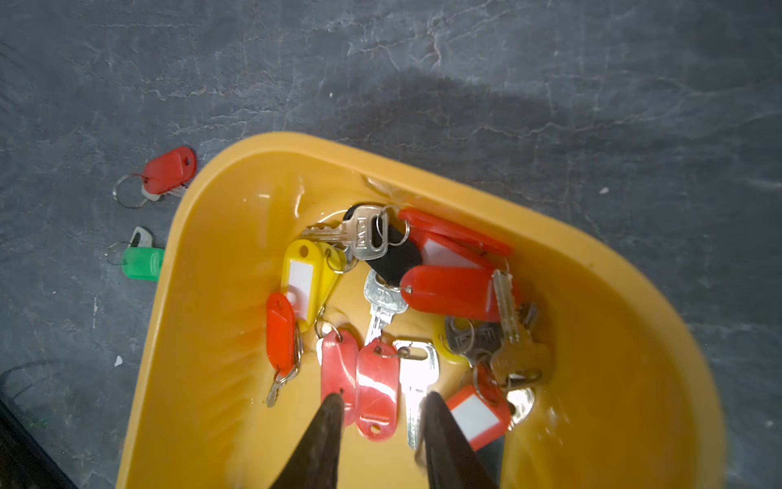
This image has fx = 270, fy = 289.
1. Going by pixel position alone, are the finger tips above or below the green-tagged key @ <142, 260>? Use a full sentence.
In the image, the finger tips are below the green-tagged key @ <142, 260>.
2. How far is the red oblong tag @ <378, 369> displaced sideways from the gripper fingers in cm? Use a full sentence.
Lining my fingers up with the red oblong tag @ <378, 369> takes a sideways move of 0.3 cm left.
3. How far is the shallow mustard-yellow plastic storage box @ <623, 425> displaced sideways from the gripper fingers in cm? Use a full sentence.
Lining my fingers up with the shallow mustard-yellow plastic storage box @ <623, 425> takes a sideways move of 6.7 cm right.
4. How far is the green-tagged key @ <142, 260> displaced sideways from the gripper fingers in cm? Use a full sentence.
Lining my fingers up with the green-tagged key @ <142, 260> takes a sideways move of 17.6 cm left.
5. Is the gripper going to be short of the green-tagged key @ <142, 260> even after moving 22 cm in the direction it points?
No.
